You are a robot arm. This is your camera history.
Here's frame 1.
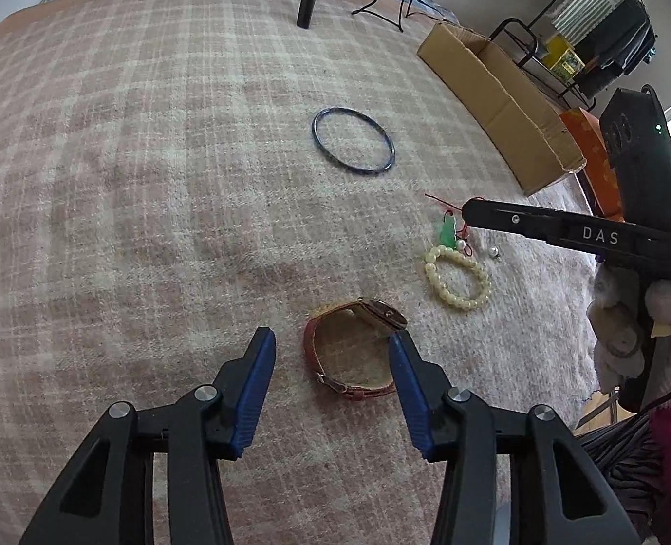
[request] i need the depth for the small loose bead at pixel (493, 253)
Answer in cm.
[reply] 24.3 centimeters
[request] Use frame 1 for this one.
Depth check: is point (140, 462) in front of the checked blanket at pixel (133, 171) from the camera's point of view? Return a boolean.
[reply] true
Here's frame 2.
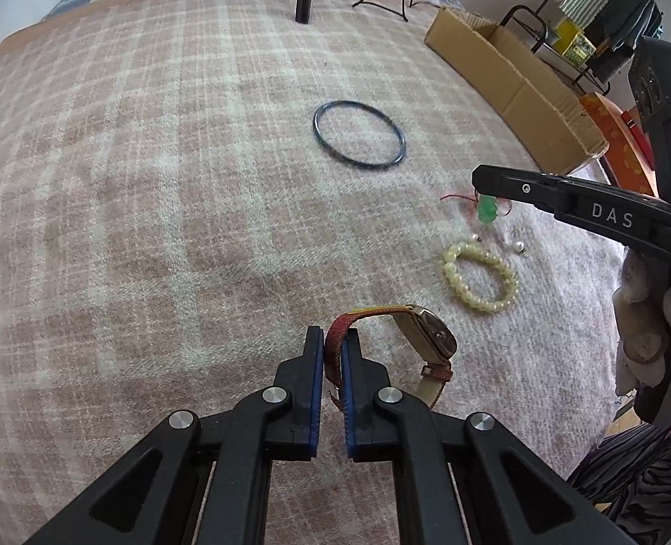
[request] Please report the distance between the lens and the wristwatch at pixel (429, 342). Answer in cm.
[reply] 12.7 centimeters
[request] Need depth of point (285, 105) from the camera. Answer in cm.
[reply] 19.3 centimeters
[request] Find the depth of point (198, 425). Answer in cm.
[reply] 6.7 centimeters
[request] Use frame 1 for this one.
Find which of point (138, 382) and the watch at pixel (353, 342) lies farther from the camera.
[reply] the watch at pixel (353, 342)
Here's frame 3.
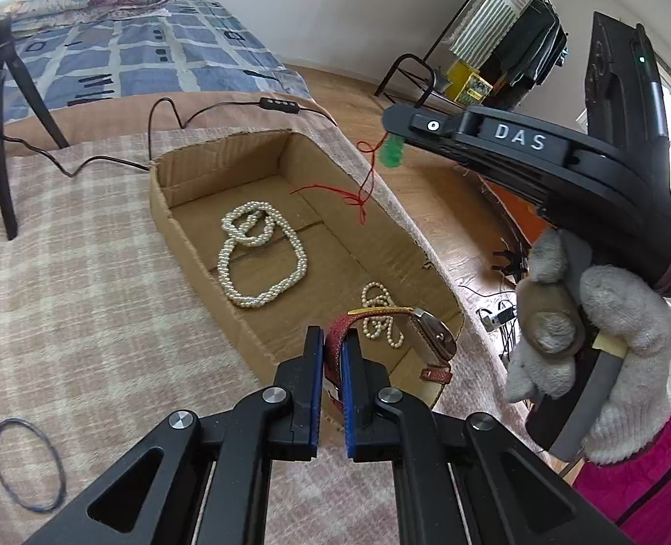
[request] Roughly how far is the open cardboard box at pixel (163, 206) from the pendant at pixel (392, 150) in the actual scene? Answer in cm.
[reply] 15.4 centimeters
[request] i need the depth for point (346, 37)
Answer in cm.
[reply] 139.4 centimeters
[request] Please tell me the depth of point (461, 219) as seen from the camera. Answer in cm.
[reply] 123.7 centimeters
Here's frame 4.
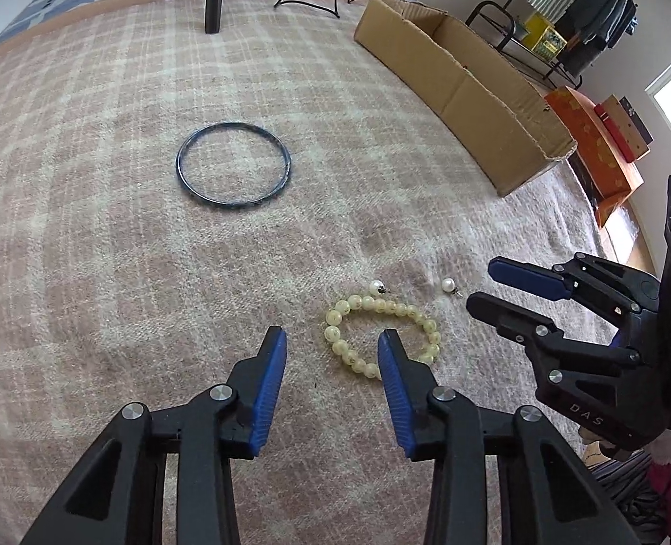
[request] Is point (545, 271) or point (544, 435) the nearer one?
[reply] point (544, 435)
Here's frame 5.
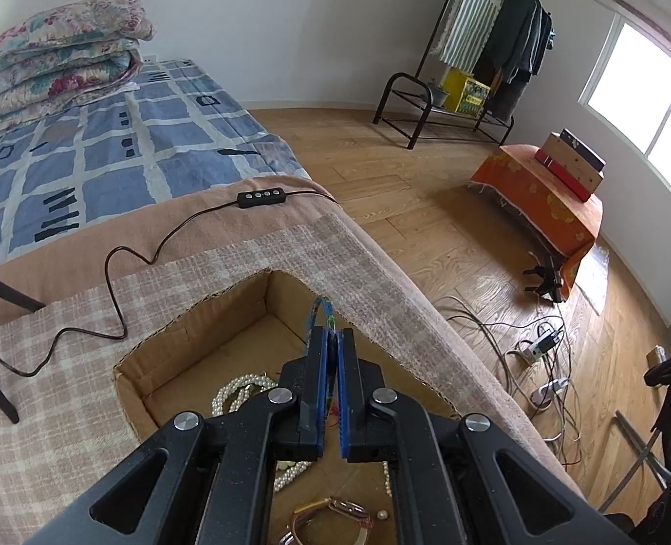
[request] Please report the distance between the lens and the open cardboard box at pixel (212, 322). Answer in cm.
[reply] 23.0 centimeters
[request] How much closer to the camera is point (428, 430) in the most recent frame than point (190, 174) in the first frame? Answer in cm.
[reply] 9.8 centimeters
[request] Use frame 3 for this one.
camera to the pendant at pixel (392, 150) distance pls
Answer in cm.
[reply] 16.8 centimeters
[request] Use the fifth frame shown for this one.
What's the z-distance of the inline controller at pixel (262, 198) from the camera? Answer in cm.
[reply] 39.3 centimeters
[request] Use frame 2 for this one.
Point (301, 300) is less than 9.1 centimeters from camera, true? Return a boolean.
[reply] false
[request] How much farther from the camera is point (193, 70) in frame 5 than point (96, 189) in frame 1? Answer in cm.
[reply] 67.9 centimeters
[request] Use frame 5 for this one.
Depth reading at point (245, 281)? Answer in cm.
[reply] 23.6 centimeters
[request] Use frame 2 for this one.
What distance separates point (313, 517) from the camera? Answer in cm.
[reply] 11.9 centimeters
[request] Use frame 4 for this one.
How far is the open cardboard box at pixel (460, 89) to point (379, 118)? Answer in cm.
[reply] 8.5 centimeters
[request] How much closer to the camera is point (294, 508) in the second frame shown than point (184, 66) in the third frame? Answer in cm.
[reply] 30.5 centimeters
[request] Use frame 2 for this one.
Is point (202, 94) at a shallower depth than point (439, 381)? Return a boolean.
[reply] false
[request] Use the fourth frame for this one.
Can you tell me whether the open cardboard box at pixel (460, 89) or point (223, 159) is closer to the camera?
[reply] point (223, 159)
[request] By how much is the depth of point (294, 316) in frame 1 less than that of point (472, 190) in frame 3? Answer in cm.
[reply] 133.3 centimeters
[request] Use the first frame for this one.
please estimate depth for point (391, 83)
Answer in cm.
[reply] 26.8 centimeters
